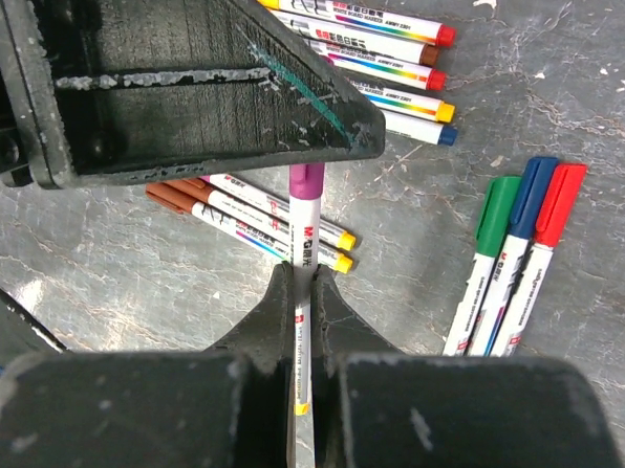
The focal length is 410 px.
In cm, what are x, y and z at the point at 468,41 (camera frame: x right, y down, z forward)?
(8.0, -9.9, 20.8)

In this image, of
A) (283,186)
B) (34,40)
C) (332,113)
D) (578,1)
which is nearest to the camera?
(34,40)

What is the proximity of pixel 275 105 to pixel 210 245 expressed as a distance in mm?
185

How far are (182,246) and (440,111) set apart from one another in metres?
0.187

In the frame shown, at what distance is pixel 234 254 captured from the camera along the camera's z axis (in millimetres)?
269

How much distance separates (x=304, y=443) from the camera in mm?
89

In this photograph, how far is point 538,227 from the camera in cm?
19.6

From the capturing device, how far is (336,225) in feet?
0.795

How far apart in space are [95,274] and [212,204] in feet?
0.420

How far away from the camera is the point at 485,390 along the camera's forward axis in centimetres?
3.3

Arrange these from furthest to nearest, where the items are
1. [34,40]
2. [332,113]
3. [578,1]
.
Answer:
1. [578,1]
2. [332,113]
3. [34,40]

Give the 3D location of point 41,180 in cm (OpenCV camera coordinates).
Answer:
(-6.3, -1.2, 9.3)

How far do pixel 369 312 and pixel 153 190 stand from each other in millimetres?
162

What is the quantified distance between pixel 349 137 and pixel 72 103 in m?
0.067

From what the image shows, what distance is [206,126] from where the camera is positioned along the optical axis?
0.105 metres

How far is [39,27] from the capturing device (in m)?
0.082

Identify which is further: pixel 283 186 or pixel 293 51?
pixel 283 186

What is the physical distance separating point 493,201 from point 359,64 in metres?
0.100

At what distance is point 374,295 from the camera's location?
0.240 meters

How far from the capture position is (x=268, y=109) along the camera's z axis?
0.345 feet

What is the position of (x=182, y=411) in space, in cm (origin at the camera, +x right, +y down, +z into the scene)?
(-1.0, 1.4, 3.2)

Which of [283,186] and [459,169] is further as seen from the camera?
[283,186]

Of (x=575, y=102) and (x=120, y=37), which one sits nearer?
(x=120, y=37)
